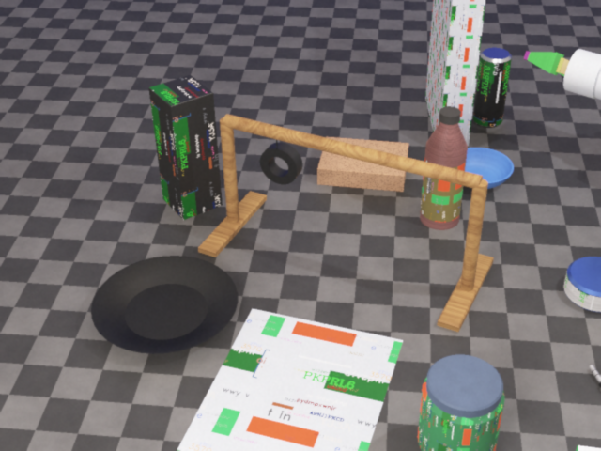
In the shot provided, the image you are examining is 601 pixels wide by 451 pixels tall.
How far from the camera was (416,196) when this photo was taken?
56.40 inches

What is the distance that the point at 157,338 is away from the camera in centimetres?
117.7

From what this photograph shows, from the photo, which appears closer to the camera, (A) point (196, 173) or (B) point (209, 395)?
(B) point (209, 395)

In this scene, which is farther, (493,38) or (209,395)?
(493,38)

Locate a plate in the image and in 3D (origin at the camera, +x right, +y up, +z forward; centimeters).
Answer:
[164, 304], at (-18.6, -10.9, 123.0)

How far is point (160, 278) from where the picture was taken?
1268 millimetres

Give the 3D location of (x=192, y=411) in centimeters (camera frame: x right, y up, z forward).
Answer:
(-13.0, -22.4, 108.3)

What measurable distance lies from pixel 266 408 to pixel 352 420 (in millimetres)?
105

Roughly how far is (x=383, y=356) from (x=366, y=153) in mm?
265

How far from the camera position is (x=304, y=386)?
3.647 feet

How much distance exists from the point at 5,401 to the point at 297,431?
36.2 centimetres

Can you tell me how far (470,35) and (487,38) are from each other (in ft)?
1.681

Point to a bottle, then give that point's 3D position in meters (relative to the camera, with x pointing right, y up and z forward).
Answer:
(448, 154), at (0.211, 0.101, 1.282)

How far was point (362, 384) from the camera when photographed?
1.113m

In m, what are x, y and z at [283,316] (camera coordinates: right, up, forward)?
(-0.024, -0.123, 1.214)

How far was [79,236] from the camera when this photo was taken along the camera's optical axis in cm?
136.1

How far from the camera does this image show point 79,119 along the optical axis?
5.380ft

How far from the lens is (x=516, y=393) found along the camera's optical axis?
1099 mm

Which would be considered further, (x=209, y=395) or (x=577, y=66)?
(x=577, y=66)
